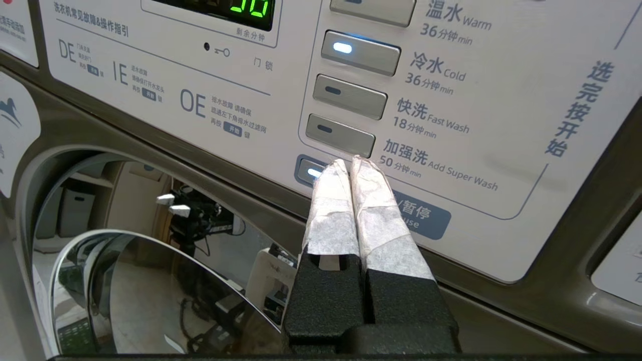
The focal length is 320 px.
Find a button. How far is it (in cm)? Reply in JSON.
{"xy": [371, 55], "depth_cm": 11.6}
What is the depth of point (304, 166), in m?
0.144
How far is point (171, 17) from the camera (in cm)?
14.8
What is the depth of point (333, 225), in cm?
9.2
